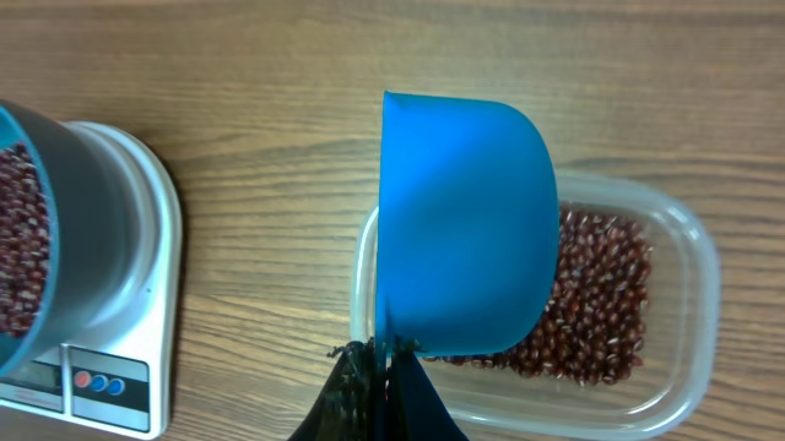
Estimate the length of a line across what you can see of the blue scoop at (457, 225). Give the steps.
Actual size ≈ 4.7 cm
Opposite edges: (379, 222), (557, 229)
Size in the image = √((557 − 379)² + (229 − 222)²) = 178 px
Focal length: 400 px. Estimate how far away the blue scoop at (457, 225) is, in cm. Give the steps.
Distance = focal length × actual size ÷ size in the image = 400 × 4.7 ÷ 178 = 10.6 cm
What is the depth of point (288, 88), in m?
0.278
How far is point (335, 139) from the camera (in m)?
0.271
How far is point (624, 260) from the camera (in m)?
0.202
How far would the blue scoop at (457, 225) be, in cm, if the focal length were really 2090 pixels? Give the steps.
Distance = focal length × actual size ÷ size in the image = 2090 × 4.7 ÷ 178 = 55.2 cm
